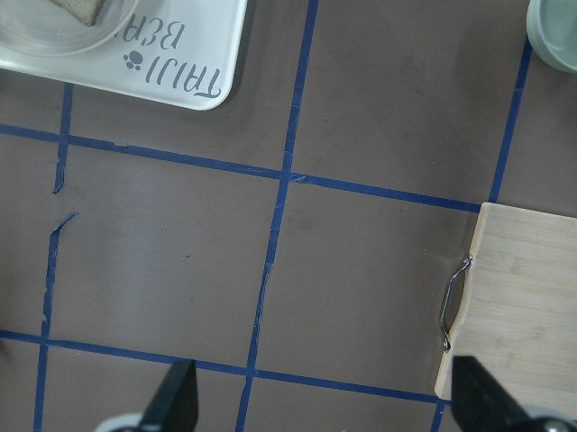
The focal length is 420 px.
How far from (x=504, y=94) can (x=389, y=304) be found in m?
0.270

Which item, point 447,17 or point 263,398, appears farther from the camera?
point 263,398

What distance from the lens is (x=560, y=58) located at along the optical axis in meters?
0.428

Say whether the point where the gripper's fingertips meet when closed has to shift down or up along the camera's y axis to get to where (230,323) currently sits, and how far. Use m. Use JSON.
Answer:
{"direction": "down", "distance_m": 0.070}

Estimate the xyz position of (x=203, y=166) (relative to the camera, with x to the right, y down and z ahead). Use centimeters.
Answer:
(-9.7, -5.6, 46.7)

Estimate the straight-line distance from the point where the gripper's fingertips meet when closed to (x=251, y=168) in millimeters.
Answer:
333

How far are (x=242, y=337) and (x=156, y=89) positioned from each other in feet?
0.980

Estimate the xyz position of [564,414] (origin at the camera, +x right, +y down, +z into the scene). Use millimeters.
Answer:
(334, 242, 506)

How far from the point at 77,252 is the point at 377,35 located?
412 mm

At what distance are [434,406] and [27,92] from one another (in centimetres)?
59.4

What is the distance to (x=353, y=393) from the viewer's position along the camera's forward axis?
0.512 metres

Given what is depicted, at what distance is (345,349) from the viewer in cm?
50.3

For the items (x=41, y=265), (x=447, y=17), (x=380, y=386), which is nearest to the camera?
(x=447, y=17)

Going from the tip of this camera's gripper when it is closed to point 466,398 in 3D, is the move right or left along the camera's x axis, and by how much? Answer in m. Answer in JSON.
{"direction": "right", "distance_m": 0.044}

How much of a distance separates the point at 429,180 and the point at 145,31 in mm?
349

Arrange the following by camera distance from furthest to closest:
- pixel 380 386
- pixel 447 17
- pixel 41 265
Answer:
pixel 380 386 → pixel 41 265 → pixel 447 17

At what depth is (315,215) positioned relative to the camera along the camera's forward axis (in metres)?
0.478

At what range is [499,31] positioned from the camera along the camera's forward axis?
0.451 metres

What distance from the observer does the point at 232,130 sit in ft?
1.518

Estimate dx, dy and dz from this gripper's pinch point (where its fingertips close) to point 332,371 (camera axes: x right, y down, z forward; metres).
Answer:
(0.039, 0.130, 0.347)

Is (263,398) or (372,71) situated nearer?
(372,71)

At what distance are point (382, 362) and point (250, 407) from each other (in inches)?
6.71

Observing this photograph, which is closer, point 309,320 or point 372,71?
point 372,71

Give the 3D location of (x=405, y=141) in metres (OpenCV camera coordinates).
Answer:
(0.128, -0.083, 0.467)

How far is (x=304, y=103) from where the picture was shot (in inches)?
18.09

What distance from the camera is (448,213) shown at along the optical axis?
47.9 cm

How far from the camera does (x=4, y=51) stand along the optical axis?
17.50 inches
